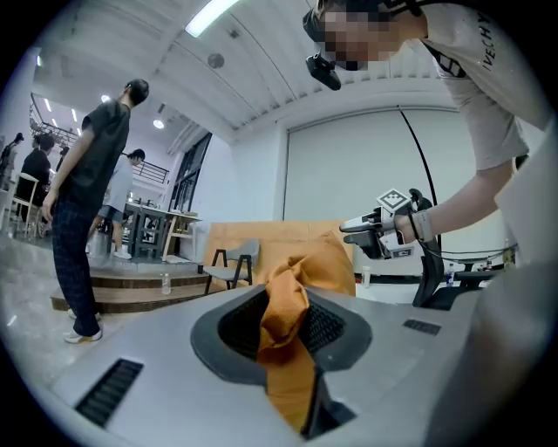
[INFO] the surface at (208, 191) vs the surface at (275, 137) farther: The surface at (208, 191).
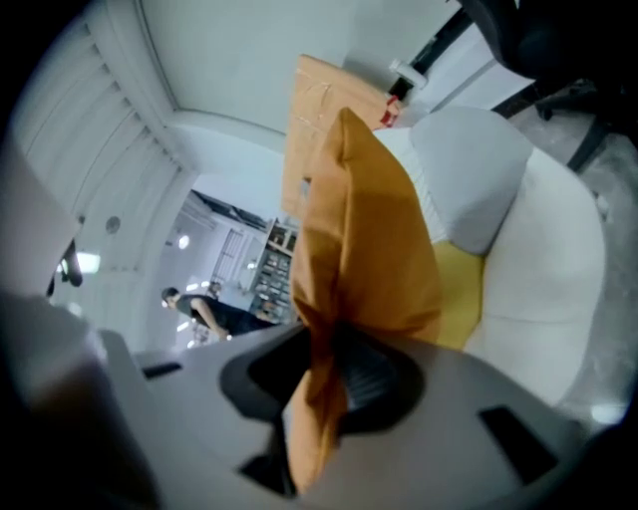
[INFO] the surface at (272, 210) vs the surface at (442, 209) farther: The surface at (272, 210).
